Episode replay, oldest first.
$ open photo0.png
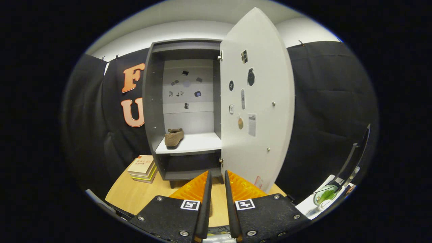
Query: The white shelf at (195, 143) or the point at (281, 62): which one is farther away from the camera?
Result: the white shelf at (195, 143)
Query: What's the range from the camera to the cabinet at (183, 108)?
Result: 71.1 cm
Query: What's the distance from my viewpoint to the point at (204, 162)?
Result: 67.3 cm
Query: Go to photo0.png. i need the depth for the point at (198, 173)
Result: 56.2 cm
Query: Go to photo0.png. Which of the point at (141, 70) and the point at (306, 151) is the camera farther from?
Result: the point at (306, 151)
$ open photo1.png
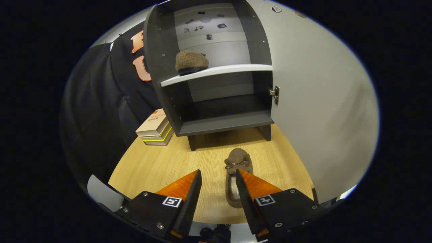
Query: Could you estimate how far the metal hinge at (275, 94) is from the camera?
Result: 27.7 cm
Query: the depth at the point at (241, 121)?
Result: 37.6 cm
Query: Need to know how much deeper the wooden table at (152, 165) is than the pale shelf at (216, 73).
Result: 14.5 cm
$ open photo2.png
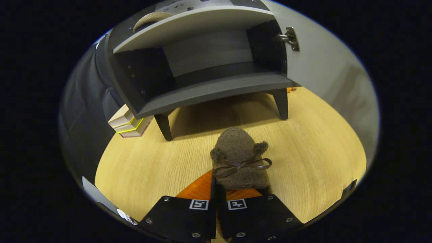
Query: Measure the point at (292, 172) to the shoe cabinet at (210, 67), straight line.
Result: 46.2 cm
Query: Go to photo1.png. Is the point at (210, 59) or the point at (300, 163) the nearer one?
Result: the point at (300, 163)
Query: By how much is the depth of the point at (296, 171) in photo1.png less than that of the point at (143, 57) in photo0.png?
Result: 41.3 cm
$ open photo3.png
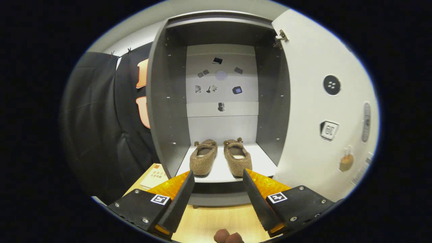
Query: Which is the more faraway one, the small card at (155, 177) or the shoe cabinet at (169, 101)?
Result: the small card
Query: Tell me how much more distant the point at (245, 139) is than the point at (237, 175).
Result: 26.8 cm
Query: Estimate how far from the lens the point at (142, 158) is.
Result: 82.4 cm
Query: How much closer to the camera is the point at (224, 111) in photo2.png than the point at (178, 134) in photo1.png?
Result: 7.7 cm
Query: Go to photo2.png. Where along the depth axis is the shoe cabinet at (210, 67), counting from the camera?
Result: 38.5 cm
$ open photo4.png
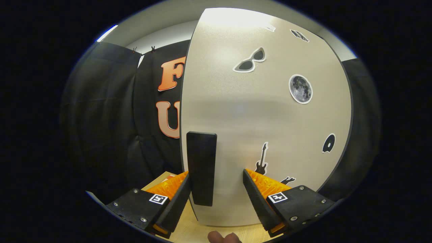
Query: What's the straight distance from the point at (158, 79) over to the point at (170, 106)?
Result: 29.6 cm
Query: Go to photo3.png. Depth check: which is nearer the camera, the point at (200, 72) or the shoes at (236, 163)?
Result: the shoes at (236, 163)
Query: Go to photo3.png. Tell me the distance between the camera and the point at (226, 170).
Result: 34.5 cm
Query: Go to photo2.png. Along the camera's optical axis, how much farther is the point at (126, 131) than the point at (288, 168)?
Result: 18.0 cm
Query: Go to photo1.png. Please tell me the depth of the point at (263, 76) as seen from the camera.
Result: 34.8 cm
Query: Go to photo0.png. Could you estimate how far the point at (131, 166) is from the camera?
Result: 53.5 cm
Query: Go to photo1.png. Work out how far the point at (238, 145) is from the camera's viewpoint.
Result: 40.7 cm
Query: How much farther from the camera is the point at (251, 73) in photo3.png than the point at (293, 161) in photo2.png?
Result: 32.5 cm
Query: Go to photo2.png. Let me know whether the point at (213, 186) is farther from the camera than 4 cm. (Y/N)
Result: Y
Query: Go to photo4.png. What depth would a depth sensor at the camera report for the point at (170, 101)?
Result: 71.5 cm
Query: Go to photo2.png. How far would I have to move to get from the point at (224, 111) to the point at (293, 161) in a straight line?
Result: 21.3 cm
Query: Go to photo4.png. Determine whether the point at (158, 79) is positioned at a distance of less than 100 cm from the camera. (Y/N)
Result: Y
